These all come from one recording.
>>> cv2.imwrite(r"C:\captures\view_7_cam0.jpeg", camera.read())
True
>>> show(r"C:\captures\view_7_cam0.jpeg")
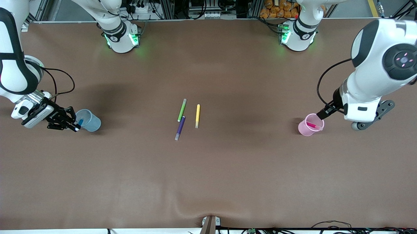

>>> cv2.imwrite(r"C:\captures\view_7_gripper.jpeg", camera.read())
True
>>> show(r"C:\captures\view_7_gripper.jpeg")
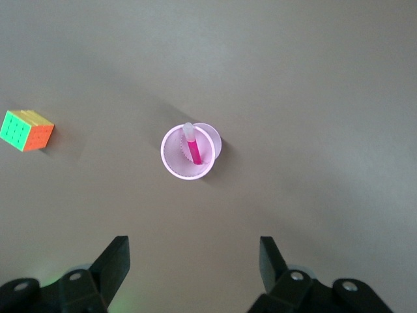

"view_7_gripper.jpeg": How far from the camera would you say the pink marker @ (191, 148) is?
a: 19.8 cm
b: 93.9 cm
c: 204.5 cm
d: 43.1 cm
d
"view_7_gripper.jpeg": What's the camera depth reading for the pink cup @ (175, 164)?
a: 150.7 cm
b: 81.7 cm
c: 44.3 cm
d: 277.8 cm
c
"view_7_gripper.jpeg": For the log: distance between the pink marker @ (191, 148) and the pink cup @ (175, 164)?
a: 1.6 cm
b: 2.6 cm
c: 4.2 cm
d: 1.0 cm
c
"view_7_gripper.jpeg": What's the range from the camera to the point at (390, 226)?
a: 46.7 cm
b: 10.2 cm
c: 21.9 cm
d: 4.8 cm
a
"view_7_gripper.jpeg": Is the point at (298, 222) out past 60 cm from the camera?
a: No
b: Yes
a
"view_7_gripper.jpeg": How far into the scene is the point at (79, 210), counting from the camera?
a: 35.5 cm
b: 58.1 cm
b
